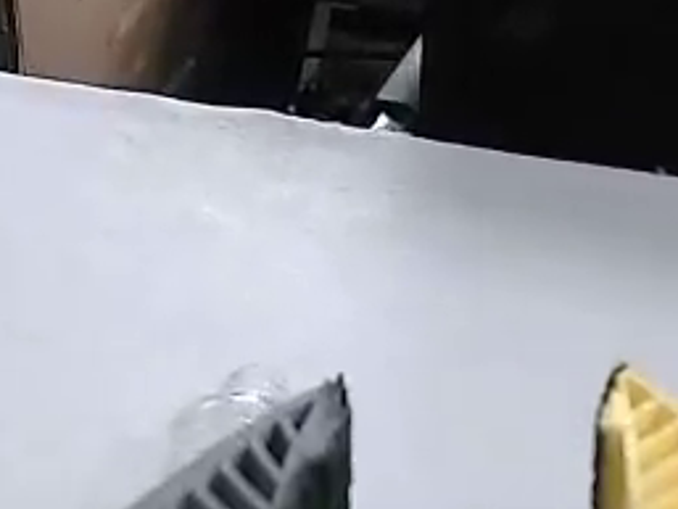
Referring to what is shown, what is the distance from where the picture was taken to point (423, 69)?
0.659m

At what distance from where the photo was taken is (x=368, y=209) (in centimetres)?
44.9

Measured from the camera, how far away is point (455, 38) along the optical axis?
630 mm

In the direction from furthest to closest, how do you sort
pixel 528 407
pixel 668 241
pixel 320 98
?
pixel 320 98 > pixel 668 241 > pixel 528 407

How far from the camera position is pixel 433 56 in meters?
0.648

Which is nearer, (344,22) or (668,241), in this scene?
(668,241)

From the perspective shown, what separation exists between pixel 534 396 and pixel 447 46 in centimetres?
31.1

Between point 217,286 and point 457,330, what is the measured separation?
8.2 cm

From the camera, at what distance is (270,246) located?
426 millimetres

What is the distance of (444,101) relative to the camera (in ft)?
2.192

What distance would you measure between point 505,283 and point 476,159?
0.278 feet

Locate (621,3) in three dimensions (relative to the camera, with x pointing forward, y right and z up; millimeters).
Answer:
(567, 138, 122)

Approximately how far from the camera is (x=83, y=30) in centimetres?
117.0

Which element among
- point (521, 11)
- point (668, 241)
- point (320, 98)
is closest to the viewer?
point (668, 241)

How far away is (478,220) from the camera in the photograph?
44.8 centimetres

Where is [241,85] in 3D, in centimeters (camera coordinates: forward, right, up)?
(173.9, -14.2, 24.6)

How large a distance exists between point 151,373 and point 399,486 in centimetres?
8.5

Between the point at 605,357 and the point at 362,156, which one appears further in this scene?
the point at 362,156

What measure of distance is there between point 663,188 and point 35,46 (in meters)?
0.737

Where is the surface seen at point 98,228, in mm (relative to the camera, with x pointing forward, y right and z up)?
(428, -84, 10)

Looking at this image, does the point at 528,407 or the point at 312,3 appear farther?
the point at 312,3

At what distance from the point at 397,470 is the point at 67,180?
18.4 centimetres

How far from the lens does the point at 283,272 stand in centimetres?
41.4
